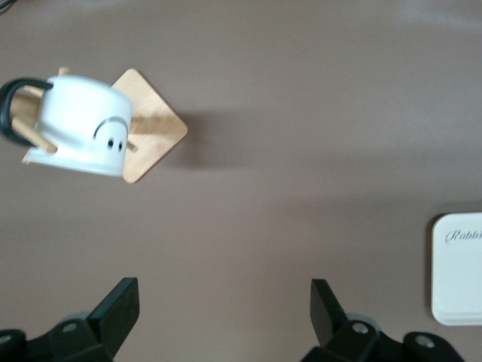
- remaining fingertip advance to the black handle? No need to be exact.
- ~4 in
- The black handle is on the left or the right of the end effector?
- left
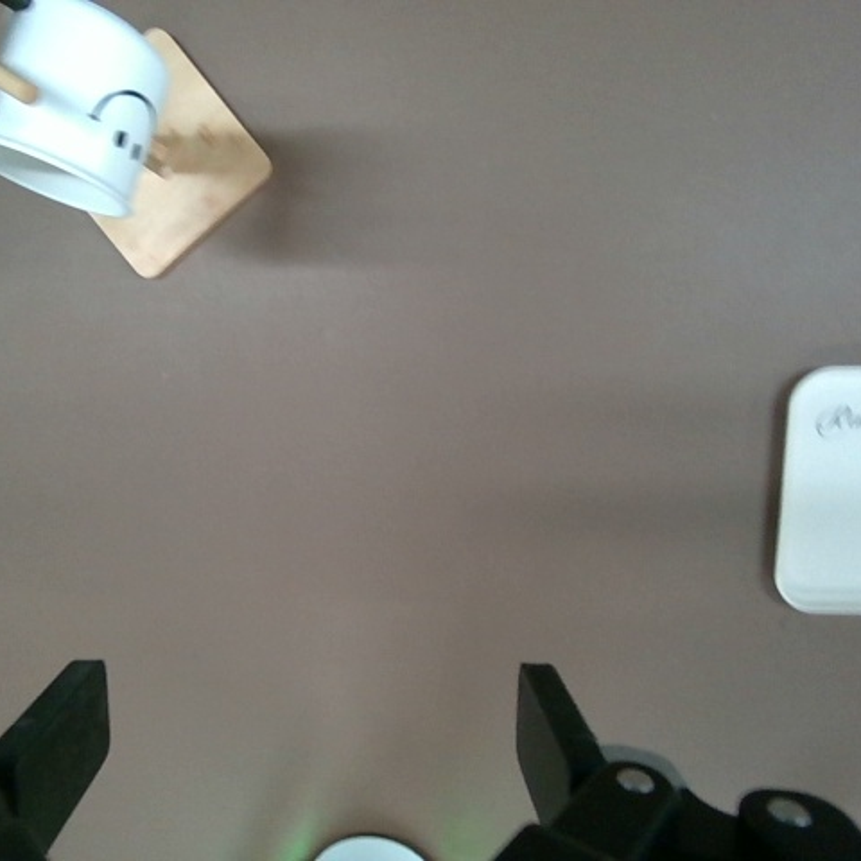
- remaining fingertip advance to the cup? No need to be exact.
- ~8 in
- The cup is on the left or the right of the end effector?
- left
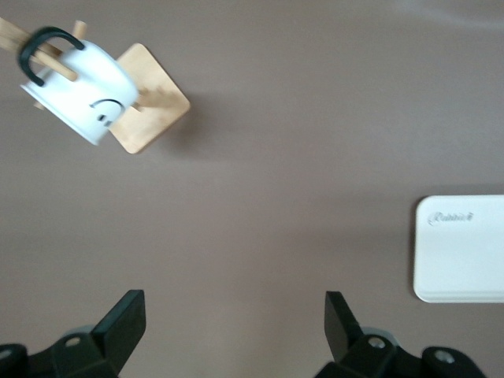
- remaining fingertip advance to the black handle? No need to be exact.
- ~6 in
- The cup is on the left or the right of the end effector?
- left
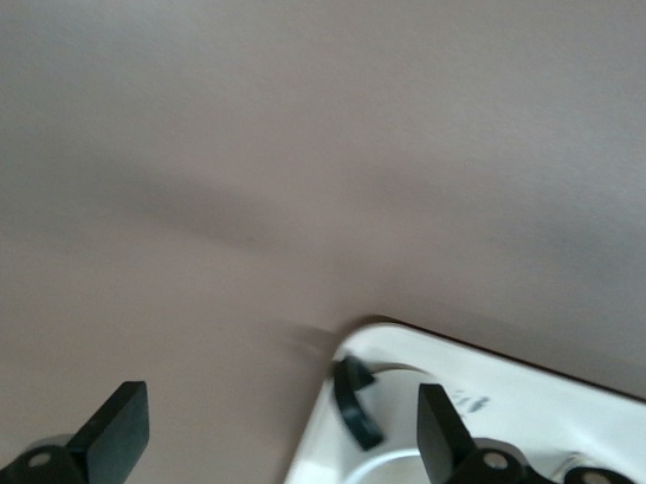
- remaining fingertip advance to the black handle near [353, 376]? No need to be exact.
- ~4 in
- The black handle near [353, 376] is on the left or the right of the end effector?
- right
